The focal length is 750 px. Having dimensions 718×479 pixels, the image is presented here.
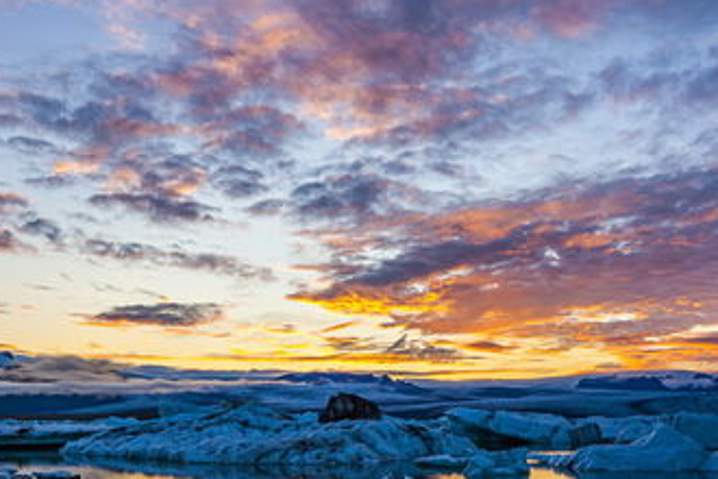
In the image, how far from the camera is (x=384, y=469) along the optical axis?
35.2 meters

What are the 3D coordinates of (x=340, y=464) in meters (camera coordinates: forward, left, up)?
(36.22, 0.96, -11.02)

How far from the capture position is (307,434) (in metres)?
39.6

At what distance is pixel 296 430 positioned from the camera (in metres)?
46.7

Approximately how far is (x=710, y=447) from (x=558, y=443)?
38.1 ft

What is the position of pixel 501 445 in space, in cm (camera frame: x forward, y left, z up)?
(5209, -968, -1427)

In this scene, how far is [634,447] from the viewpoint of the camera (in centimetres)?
3199

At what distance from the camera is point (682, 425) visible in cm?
4003

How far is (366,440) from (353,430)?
894 millimetres

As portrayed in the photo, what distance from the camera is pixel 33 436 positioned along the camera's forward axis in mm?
65712

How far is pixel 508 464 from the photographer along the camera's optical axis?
31.1m

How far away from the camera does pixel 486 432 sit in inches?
1999

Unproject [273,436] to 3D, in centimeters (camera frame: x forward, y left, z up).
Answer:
(4415, 518, -1182)

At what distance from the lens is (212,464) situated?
40.1 meters

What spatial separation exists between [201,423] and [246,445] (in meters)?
9.49
